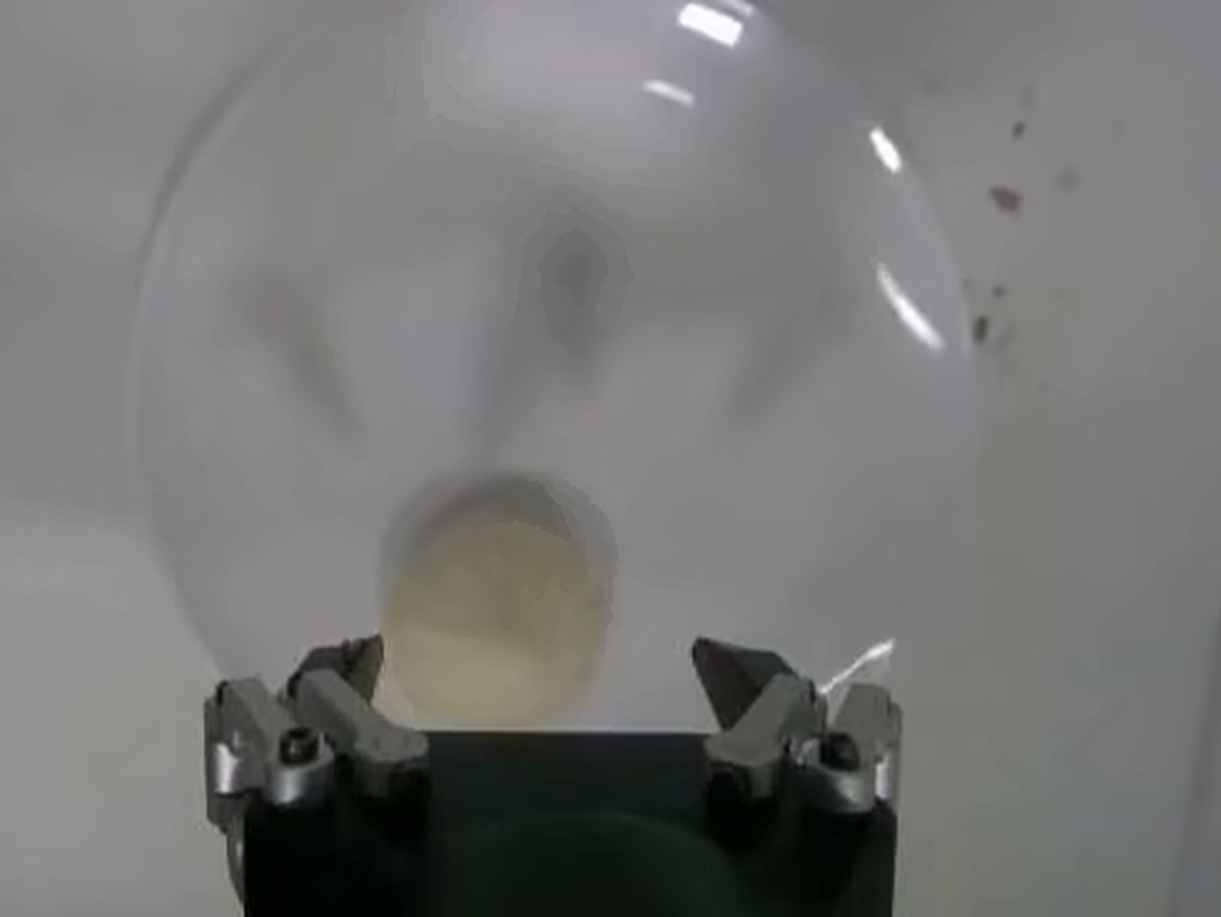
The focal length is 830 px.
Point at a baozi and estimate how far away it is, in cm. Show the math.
Pixel: (492, 604)
Endpoints: (390, 591), (591, 658)
Size in the image = √((591 − 390)² + (658 − 591)²) = 212 px
Real size ≈ 8.3 cm
Depth = focal length × real size ÷ size in the image = 830 × 8.3 ÷ 212 = 32.5 cm
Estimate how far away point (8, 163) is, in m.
0.281
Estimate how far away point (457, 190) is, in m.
0.301
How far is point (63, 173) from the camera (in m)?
0.284
